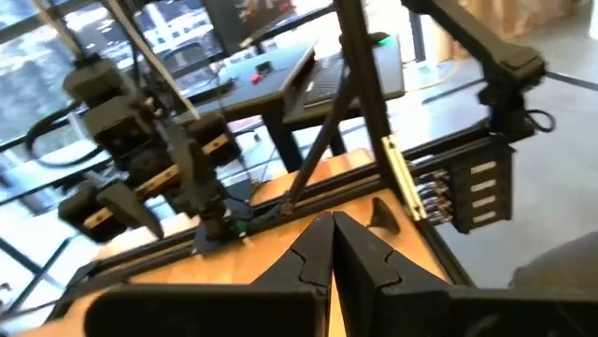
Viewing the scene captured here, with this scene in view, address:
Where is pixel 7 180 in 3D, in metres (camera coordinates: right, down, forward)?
(-2.048, 0.060, 2.088)

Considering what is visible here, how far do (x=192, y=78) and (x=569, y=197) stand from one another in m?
3.039

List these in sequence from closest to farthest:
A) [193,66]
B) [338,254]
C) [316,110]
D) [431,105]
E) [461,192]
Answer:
1. [338,254]
2. [461,192]
3. [316,110]
4. [431,105]
5. [193,66]

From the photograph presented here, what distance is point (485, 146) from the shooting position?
0.567 metres

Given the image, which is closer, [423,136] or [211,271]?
[211,271]

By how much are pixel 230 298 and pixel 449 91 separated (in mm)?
2962

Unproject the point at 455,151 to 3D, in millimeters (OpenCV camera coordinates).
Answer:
(299, -40, 586)

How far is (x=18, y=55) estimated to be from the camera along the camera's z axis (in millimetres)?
2761

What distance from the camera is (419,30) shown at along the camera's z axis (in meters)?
3.083

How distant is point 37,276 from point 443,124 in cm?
346.3

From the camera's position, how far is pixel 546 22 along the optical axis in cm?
297.1

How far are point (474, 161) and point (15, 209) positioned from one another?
15.451ft

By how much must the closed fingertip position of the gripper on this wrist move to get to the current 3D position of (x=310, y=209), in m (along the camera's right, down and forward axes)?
(0.008, 0.056, 0.499)

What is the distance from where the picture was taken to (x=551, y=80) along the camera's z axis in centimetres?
226.4

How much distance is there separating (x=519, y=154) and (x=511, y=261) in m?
0.780

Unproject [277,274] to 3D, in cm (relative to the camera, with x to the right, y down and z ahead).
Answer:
(-0.5, 2.1, 6.2)

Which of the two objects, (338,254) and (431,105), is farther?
(431,105)

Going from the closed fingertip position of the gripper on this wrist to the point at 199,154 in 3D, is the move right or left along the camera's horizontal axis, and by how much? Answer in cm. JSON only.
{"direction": "left", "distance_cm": 12.0}

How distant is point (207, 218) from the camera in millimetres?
596

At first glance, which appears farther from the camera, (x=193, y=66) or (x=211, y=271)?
(x=193, y=66)

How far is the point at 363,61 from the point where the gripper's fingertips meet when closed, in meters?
0.409

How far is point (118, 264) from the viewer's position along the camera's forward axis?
27.06 inches

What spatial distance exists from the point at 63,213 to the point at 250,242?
35.8cm

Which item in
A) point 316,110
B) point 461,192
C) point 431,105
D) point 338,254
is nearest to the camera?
point 338,254

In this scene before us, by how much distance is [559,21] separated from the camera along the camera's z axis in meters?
2.996

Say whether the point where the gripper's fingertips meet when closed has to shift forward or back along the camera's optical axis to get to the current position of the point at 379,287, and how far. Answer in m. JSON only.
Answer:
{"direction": "back", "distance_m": 0.051}

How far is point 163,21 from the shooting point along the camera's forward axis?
9.506 ft
